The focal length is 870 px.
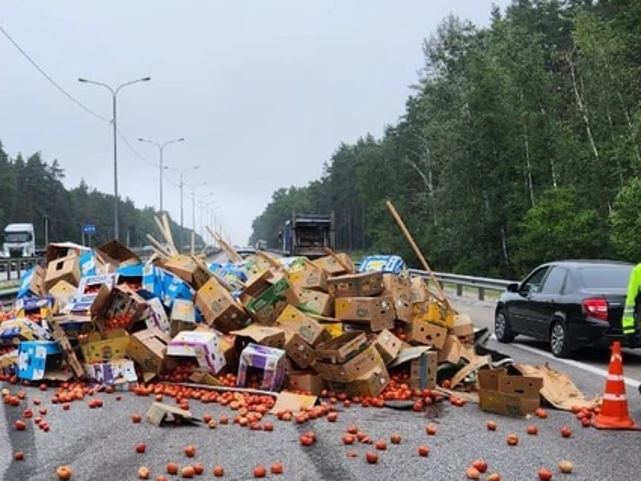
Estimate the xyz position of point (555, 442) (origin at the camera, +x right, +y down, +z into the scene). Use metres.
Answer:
(2.06, 1.80, 7.87)

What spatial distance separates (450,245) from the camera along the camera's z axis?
187 feet

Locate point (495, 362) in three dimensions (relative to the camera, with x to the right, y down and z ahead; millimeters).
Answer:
(2255, 1622, 11649)

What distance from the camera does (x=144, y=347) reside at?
10.9 meters

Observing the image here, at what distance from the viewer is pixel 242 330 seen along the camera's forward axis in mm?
11229

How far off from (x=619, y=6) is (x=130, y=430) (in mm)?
54108

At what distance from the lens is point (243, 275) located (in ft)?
49.3

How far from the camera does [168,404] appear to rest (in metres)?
8.81

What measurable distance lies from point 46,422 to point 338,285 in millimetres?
4893

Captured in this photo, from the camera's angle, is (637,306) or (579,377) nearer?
(637,306)

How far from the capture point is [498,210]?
179ft

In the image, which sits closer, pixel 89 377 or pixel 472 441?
pixel 472 441

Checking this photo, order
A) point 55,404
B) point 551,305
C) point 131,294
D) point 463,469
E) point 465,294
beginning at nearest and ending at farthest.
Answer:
point 463,469
point 55,404
point 131,294
point 551,305
point 465,294

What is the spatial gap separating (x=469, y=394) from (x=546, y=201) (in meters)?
37.8

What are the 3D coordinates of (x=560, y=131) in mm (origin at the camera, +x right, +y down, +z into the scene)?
(12965, -5781, 50980)

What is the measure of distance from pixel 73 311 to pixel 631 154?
115 ft

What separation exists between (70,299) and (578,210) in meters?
36.4

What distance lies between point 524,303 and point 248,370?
727cm

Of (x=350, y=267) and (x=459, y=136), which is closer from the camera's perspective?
(x=350, y=267)

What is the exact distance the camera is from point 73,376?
1086 cm

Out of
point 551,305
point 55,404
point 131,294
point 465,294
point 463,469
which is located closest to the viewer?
point 463,469

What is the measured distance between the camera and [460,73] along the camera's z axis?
6035cm

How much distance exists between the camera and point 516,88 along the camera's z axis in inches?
2096
